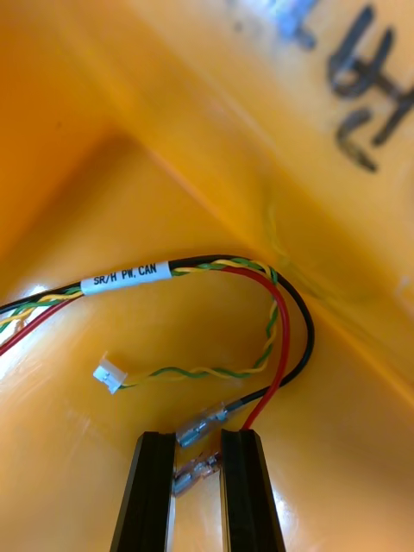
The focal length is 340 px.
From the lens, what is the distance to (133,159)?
0.089m

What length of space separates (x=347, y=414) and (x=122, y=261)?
0.270ft

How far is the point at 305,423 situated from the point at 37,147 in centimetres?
10.4

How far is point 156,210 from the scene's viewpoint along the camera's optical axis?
0.091 m

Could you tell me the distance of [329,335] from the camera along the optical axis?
0.099 m

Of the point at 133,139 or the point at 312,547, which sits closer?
the point at 133,139

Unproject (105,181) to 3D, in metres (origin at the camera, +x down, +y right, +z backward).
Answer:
(-0.025, -0.025, -0.090)

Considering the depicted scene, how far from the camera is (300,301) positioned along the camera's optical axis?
3.80 inches

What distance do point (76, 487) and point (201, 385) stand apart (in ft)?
0.172

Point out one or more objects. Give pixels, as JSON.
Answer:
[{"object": "red-and-black cable", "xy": [283, 345]}]

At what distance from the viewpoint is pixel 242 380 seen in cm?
10.1

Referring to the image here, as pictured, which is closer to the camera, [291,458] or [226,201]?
[226,201]

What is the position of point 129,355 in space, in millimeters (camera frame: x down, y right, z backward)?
(23, -20, -99)

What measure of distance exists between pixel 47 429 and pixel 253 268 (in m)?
0.078

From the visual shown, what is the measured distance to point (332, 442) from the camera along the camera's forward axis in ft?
0.348

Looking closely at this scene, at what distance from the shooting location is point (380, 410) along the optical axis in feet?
0.343

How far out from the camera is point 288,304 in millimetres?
97
